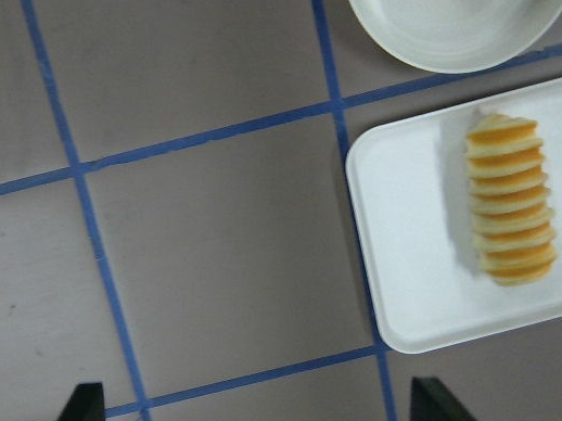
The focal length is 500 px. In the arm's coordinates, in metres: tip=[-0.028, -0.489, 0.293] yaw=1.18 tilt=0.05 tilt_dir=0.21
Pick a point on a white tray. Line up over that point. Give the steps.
White tray: pixel (433, 296)
Spot straight below the gripper: (221, 222)
Gap right in the image ≈ 0.201 m
Gap up in the image ≈ -0.077 m
Image right, in the arm's axes = (cos(yaw), sin(yaw)) = (cos(1.18), sin(1.18)) = (0.381, 0.925)
Image up, in the arm's axes = (-sin(yaw), cos(yaw)) = (-0.925, 0.381)
Move = gap right · image right + gap up · image up = 0.201 · (0.381, 0.925) + (-0.077) · (-0.925, 0.381) = (0.148, 0.157) m
Target = tip + move = (-0.028, -0.489) + (0.148, 0.157) = (0.120, -0.332) m
Distance to move = √(0.148² + 0.157²) = 0.216 m
Lined up before the move (within 0.02 m)? 0.216 ≥ 0.02, so no
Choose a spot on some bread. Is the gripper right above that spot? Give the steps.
Bread: pixel (514, 233)
Spot straight below the gripper: (221, 222)
Gap right in the image ≈ 0.250 m
Gap up in the image ≈ -0.009 m
Image right, in the arm's axes = (cos(yaw), sin(yaw)) = (cos(1.18), sin(1.18)) = (0.381, 0.925)
Image up, in the arm's axes = (-sin(yaw), cos(yaw)) = (-0.925, 0.381)
Move = gap right · image right + gap up · image up = 0.250 · (0.381, 0.925) + (-0.009) · (-0.925, 0.381) = (0.104, 0.228) m
Target = tip + move = (-0.028, -0.489) + (0.104, 0.228) = (0.076, -0.261) m
Distance to move = √(0.104² + 0.228²) = 0.251 m
Lined up (within 0.02 m)? 0.251 ≥ 0.02, so no
